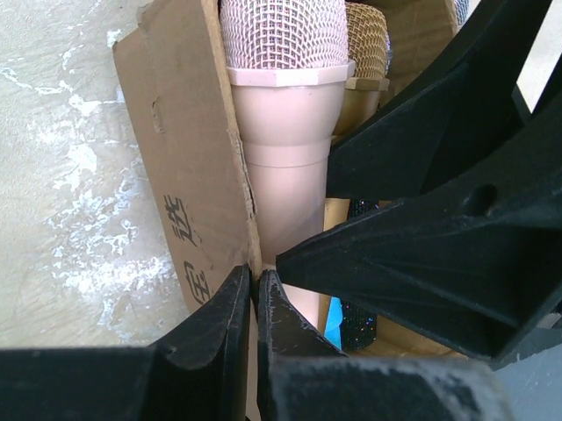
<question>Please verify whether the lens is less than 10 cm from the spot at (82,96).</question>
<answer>no</answer>
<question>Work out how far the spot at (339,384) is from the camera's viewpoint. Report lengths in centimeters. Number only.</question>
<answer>3.1</answer>
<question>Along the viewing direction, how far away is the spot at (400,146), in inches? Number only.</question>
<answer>5.9</answer>
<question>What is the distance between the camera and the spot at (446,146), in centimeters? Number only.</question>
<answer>14.8</answer>
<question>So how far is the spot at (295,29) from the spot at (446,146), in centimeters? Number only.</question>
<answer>7.6</answer>
